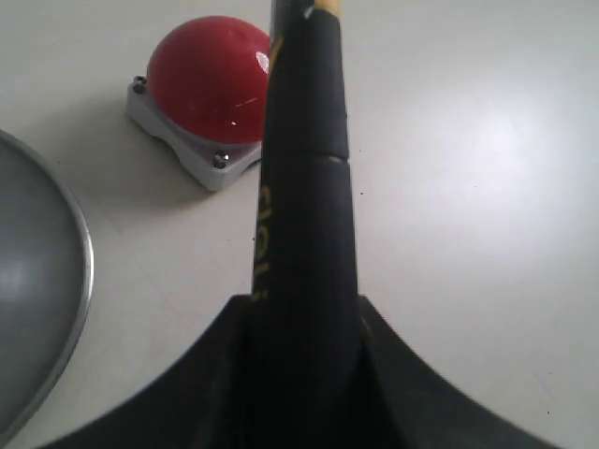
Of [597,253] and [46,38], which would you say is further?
[597,253]

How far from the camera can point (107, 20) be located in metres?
0.340

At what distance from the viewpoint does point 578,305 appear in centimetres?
34.7

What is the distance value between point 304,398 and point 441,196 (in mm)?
300

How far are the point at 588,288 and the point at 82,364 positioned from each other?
35.4 cm

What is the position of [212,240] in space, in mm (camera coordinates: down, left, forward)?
(23, 52, 280)

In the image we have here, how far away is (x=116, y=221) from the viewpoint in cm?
26.7

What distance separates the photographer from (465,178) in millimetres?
376

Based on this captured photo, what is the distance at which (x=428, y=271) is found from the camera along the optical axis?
319 millimetres

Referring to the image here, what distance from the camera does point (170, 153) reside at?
299mm

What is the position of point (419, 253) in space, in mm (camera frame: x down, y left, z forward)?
(35, -86, 324)

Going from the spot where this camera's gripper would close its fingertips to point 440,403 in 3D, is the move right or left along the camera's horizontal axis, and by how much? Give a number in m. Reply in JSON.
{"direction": "right", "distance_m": 0.020}

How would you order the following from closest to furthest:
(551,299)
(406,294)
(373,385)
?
(373,385), (406,294), (551,299)

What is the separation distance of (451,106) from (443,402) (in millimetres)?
382

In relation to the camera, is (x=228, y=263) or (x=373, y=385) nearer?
(x=373, y=385)

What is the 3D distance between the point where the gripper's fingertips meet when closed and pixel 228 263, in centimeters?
16.2

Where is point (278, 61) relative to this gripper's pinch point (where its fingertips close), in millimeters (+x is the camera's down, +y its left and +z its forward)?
(-69, 7, 0)

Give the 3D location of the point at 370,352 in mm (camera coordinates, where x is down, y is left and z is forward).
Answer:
(28, -14, 87)

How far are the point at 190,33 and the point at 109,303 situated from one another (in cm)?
14.8

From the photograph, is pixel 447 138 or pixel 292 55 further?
pixel 447 138

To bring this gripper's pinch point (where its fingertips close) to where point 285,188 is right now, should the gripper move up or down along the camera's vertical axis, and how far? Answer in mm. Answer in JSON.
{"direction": "up", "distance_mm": 35}

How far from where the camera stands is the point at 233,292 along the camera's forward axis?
267 mm

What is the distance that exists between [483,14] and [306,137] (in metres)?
0.492

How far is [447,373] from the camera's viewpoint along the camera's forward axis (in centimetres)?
28.6

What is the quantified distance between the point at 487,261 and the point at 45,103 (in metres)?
0.318

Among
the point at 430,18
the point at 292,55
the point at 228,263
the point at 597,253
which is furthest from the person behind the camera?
the point at 430,18

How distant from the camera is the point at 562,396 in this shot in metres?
0.303
